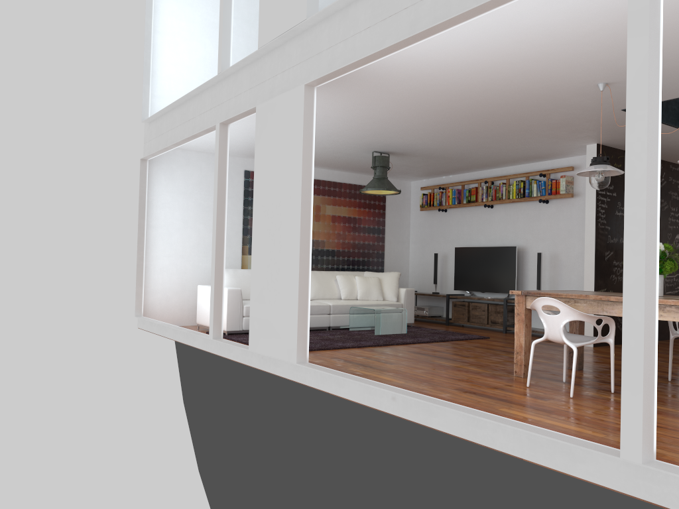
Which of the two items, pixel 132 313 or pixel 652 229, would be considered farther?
pixel 132 313

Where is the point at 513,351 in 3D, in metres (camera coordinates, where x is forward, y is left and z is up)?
(6.60, -1.95, -1.09)

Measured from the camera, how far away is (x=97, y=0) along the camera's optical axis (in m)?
8.33

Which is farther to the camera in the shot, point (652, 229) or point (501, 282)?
point (501, 282)

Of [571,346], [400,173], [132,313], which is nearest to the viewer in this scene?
[571,346]

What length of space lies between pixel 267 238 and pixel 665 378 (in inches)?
144

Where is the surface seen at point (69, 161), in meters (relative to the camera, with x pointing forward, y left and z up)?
(8.73, 4.00, 1.38)

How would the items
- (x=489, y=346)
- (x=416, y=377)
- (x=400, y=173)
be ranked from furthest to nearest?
(x=400, y=173)
(x=489, y=346)
(x=416, y=377)

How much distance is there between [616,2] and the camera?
3490 mm

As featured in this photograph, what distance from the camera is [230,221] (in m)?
8.76

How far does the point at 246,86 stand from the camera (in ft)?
17.9

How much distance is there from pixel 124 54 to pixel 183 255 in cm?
331

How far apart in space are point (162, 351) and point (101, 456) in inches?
75.1

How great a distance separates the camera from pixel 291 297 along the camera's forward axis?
4.46 m

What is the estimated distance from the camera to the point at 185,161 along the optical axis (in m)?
8.37

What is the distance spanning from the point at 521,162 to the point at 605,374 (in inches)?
163

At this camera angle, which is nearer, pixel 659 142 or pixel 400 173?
pixel 659 142

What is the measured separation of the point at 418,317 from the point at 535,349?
132 inches

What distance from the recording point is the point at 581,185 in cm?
800

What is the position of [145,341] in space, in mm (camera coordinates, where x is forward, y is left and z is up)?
(9176, 3027, -1361)

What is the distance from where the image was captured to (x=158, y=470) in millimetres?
8179

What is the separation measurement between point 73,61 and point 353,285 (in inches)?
204

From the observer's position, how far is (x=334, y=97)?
5.60 metres
